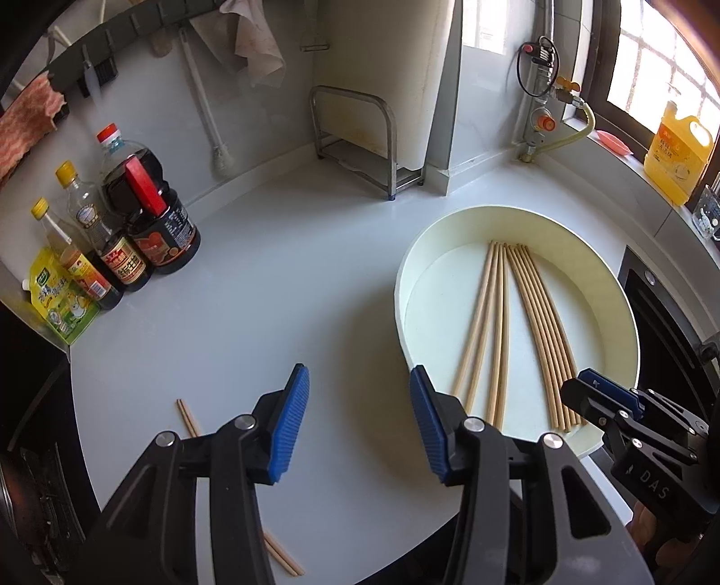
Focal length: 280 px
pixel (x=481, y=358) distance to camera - 25.1 cm
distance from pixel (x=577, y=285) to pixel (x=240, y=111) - 58.8 cm
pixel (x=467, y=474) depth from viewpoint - 6.2 cm
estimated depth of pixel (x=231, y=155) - 40.5 cm
